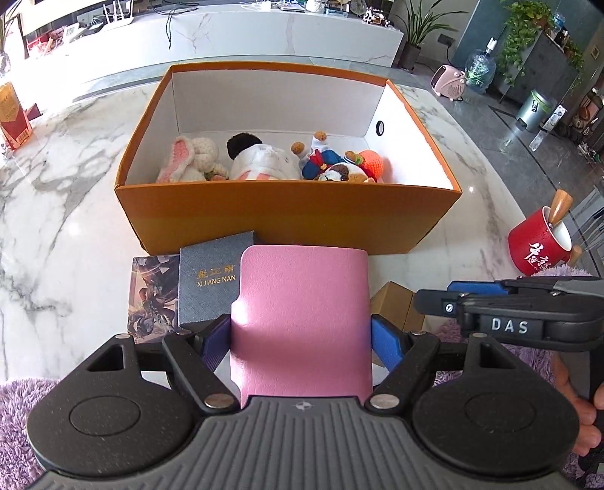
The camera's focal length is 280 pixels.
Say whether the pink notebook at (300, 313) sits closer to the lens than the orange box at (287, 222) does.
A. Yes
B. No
A. Yes
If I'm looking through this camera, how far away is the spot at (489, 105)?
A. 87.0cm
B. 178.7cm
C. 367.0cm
B. 178.7cm
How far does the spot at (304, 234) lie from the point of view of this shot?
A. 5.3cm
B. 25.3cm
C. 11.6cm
B. 25.3cm
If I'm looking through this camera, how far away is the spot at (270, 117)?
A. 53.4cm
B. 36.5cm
B. 36.5cm
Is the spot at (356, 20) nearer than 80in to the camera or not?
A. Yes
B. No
A. Yes
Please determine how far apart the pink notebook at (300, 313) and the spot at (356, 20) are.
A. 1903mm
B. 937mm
A. 1903mm
